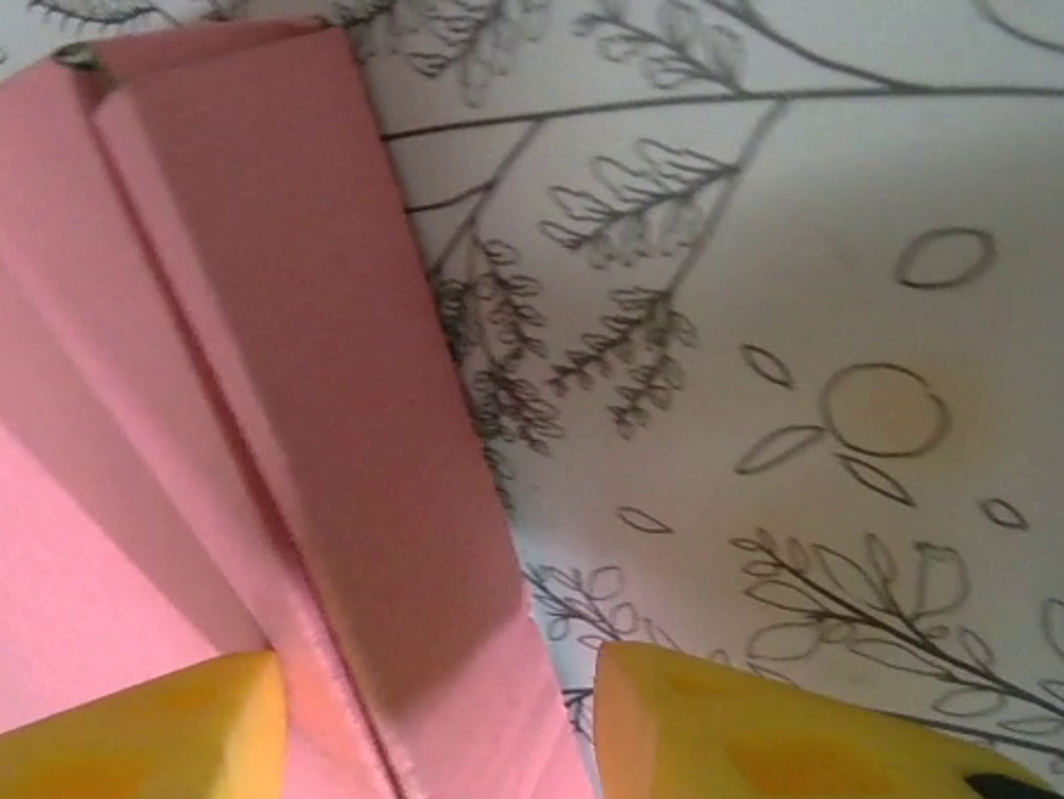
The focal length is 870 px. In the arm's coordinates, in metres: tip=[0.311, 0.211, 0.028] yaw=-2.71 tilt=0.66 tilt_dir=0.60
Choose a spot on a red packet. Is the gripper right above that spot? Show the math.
Red packet: pixel (83, 378)
Spot straight below the gripper: (441, 686)
Error right in the picture ≈ -0.034 m
Error up in the picture ≈ 0.033 m
Picture right, in the arm's axes = (cos(yaw), sin(yaw)) = (cos(-2.71), sin(-2.71)) = (-0.908, -0.418)
Picture up, in the arm's axes = (-sin(yaw), cos(yaw)) = (0.418, -0.908)
Move = error right × picture right + error up × picture up = -0.034 × (-0.908, -0.418) + 0.033 × (0.418, -0.908) = (0.045, -0.016) m
New position = tip + move = (0.311, 0.211) + (0.045, -0.016) = (0.356, 0.195) m
Length of the move = √(0.045² + (-0.016)²) = 0.048 m
Lined up (within 0.02 m)? 0.048 ≥ 0.02, so no
